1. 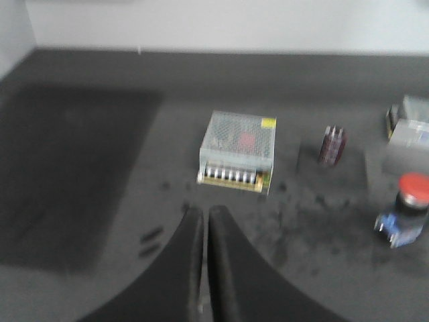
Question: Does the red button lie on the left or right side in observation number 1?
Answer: Right

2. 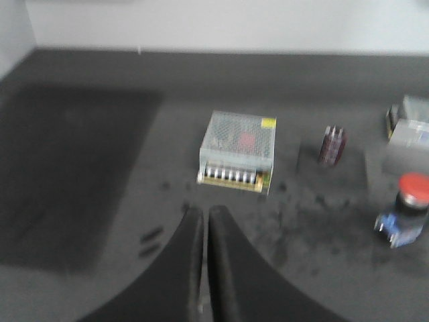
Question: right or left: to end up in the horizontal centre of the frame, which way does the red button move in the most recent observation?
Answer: Left

